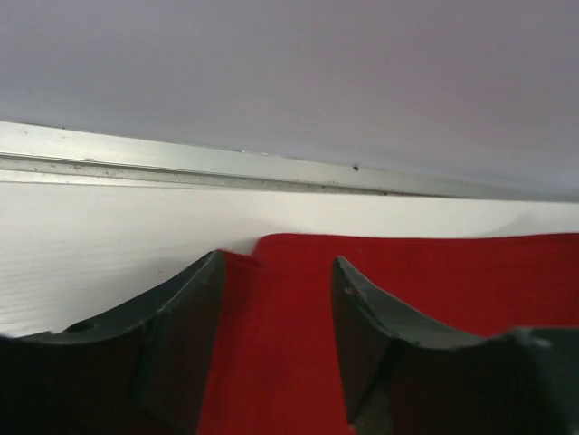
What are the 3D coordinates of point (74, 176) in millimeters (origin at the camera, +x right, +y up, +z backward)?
(-126, 27, -209)

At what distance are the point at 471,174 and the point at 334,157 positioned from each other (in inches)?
7.81

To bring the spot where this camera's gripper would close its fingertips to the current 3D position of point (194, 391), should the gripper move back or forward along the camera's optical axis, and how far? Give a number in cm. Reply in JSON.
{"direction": "back", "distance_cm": 4.6}

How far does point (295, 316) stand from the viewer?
25.2 centimetres

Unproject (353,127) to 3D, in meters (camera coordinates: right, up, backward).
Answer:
(0.047, 0.068, -0.255)

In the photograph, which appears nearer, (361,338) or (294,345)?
(361,338)

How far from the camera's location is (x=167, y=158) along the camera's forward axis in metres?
0.241

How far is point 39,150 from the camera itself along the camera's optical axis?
0.665 feet

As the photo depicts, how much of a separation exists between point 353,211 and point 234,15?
19.9 cm

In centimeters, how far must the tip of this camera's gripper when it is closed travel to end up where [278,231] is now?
11.8

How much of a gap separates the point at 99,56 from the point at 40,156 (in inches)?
3.25

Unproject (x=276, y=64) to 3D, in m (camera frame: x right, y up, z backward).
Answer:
(-0.006, 0.077, -0.175)

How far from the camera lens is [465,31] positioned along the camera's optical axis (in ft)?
0.542

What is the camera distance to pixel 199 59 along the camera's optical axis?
0.166 m

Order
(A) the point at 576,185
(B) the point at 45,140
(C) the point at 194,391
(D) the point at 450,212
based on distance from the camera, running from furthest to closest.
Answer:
(A) the point at 576,185 > (D) the point at 450,212 > (B) the point at 45,140 > (C) the point at 194,391

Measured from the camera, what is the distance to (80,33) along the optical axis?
0.142 meters

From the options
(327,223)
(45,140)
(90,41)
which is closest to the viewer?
(90,41)

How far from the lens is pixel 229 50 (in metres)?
0.162

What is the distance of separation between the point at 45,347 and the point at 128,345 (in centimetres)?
2.1

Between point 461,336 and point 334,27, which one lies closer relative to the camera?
point 461,336

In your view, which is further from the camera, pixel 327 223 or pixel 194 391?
pixel 327 223

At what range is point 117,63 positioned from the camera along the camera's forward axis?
16.2 cm

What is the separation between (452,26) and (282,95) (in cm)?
9.1

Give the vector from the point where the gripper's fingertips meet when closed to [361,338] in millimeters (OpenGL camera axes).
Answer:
(22, -9, 69)

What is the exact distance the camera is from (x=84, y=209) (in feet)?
0.668

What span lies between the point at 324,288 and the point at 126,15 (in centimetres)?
20.7

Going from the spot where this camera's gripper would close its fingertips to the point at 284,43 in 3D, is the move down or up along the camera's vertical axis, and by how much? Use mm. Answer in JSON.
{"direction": "up", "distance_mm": 98}
